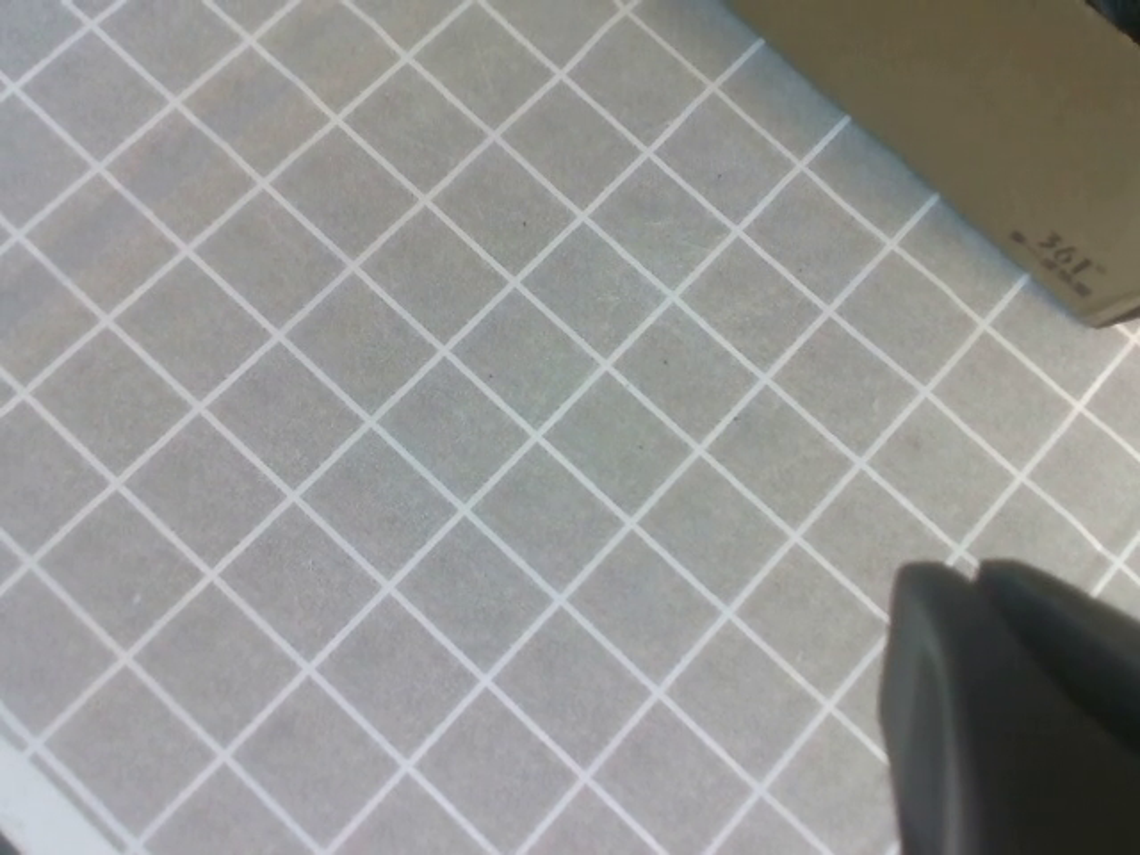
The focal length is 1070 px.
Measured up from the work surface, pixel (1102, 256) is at 4 centimetres.
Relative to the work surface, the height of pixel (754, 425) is 0 centimetres.
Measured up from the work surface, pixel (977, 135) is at 4 centimetres.
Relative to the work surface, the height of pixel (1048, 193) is 5 centimetres.
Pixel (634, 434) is 0 centimetres above the work surface.
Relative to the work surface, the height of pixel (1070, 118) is 8 centimetres.
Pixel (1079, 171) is 7 centimetres above the work surface.
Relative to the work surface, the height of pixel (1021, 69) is 9 centimetres.
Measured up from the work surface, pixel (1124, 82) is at 11 centimetres.
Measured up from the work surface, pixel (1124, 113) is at 10 centimetres.
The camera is 39 centimetres above the work surface.
